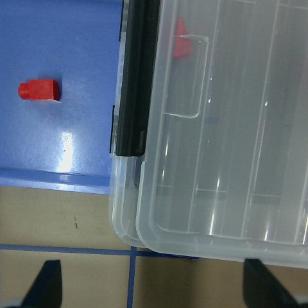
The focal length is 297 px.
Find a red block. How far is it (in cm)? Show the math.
Pixel: (40, 90)
Edges: (18, 90), (60, 90)
Apparent size = 60 - 18 = 42 px
Real size ~ 6.3 cm
Distance from the camera = focal length * real size / apparent size = 297 * 6.3 / 42 = 44.5 cm
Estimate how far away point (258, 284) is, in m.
0.13
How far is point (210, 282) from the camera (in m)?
0.53
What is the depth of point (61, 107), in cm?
48.4
